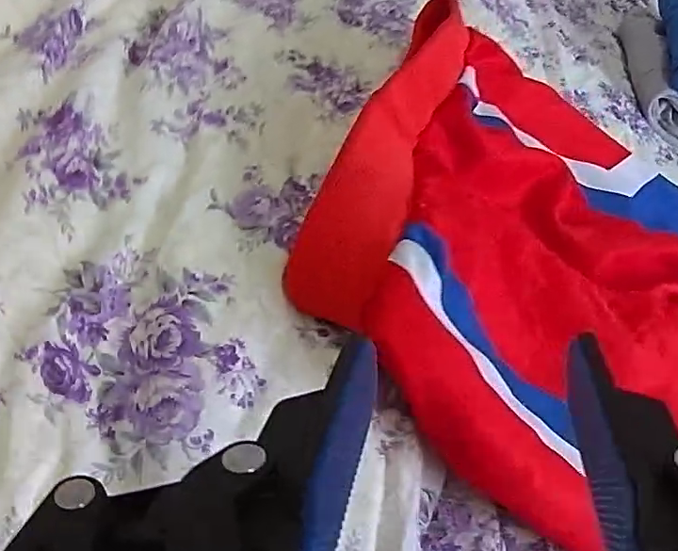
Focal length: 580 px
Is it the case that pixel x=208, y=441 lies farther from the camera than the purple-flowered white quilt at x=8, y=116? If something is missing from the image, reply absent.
nope
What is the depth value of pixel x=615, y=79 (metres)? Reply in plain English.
Roughly 0.501 m from the viewpoint.
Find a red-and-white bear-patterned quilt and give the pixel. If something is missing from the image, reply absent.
absent
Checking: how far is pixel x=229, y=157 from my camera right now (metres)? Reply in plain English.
That's 0.245 m.
